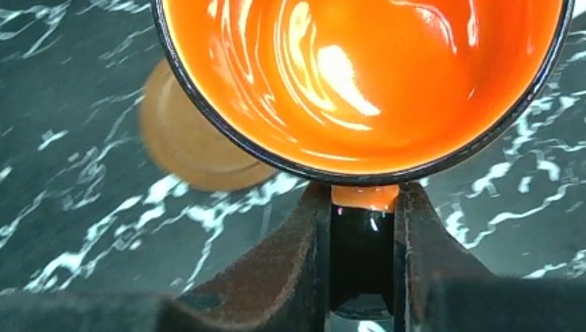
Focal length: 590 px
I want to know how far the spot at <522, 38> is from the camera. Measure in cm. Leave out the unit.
12.0
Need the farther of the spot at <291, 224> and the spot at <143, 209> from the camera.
spot at <143, 209>
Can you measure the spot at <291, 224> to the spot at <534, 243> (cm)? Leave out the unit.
30.0
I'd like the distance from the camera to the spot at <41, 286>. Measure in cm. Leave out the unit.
39.5
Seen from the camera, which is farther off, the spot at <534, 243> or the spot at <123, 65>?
spot at <123, 65>
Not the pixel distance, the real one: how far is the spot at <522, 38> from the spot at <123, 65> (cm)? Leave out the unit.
34.3
